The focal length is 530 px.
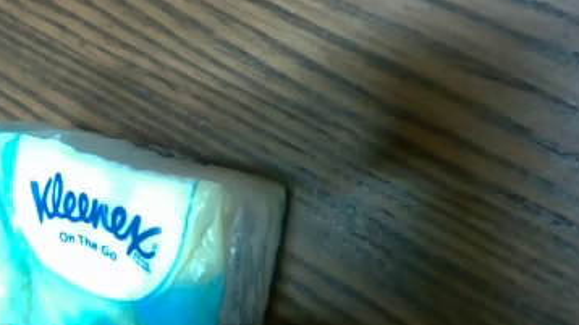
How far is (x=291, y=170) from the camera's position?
0.325 ft

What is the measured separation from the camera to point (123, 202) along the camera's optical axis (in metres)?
0.08

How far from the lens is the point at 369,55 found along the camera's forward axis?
9.5 cm

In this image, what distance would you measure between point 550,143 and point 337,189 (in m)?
0.03

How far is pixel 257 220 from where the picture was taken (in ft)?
0.29

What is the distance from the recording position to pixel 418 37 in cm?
9.3

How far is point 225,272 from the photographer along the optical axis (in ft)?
0.27

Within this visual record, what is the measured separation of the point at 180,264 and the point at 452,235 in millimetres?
45

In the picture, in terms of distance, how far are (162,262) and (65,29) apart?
0.06m

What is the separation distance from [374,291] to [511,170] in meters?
0.03

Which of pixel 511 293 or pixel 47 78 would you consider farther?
pixel 47 78

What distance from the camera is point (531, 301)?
0.294ft

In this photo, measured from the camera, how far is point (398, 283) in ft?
0.31

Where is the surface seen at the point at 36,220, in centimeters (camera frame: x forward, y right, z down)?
(8.5, -4.4, 1.0)

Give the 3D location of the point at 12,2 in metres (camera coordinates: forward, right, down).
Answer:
(0.115, -0.065, -0.038)

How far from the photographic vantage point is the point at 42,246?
0.279 feet

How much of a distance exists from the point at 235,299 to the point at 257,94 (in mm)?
39

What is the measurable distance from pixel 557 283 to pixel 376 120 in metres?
0.04

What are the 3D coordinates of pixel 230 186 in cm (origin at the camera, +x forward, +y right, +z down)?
(8.2, -0.9, 0.4)

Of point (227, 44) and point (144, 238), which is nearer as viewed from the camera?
point (144, 238)
